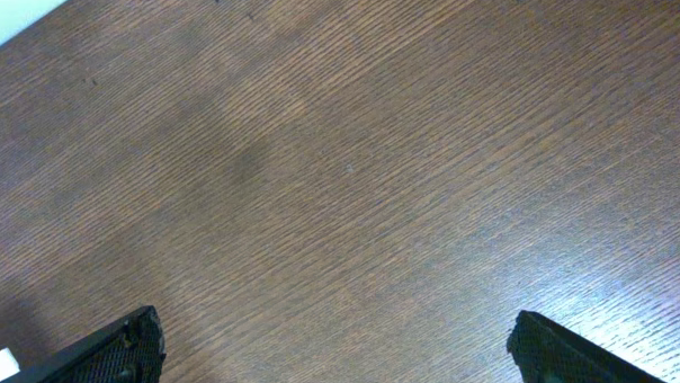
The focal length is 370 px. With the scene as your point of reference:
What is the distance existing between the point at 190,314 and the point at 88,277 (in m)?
0.07

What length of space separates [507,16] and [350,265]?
0.581ft

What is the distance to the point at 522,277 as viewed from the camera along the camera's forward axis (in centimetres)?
21.4

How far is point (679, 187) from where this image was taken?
21.1cm

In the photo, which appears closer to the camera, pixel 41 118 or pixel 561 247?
pixel 561 247

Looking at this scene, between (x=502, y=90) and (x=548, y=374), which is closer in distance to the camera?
(x=548, y=374)

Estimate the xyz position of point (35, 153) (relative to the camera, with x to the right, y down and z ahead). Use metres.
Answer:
(-0.200, -0.025, 0.236)

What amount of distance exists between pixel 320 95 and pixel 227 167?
2.86 inches

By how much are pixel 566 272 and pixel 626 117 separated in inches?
3.81

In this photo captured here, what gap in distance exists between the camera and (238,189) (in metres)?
0.23

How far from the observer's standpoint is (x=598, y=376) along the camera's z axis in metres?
0.07

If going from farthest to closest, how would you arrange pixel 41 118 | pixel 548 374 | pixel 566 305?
pixel 41 118, pixel 566 305, pixel 548 374

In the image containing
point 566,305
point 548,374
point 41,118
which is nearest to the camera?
point 548,374

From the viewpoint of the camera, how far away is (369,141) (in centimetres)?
22.2

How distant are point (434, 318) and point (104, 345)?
0.602 ft

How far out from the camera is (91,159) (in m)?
0.23

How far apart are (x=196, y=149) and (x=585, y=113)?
23.7 cm

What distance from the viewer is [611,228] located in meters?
0.21

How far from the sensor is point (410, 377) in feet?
0.71

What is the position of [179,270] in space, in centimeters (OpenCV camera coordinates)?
(-10.1, 5.0, 22.7)

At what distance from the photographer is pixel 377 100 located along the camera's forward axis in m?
0.22

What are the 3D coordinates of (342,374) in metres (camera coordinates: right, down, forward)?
(0.002, 0.110, 0.219)
